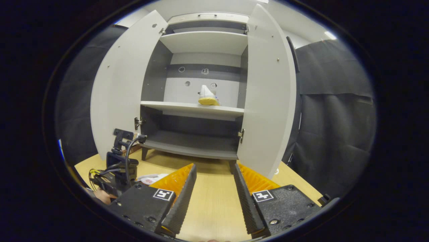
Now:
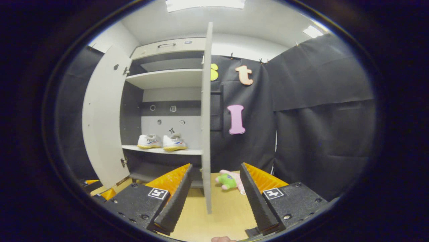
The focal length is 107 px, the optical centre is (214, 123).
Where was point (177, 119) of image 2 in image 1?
[209, 83]
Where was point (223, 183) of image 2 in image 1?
hidden
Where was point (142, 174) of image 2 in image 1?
[158, 142]
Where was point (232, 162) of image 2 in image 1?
hidden
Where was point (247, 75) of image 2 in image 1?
hidden
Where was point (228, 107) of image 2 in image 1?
hidden
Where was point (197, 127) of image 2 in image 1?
[231, 93]
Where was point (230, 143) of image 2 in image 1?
hidden
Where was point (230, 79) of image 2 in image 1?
hidden
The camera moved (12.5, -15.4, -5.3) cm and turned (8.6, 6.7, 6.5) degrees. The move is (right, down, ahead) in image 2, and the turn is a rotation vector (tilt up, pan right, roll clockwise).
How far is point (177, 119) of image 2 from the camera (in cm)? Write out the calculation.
In image 1: (209, 83)
Lens distortion: too large to triangulate
Depth by eye ≈ 72.1 cm
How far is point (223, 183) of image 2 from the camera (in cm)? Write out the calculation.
In image 1: hidden, so can't triangulate
Depth by eye ≈ 62.5 cm
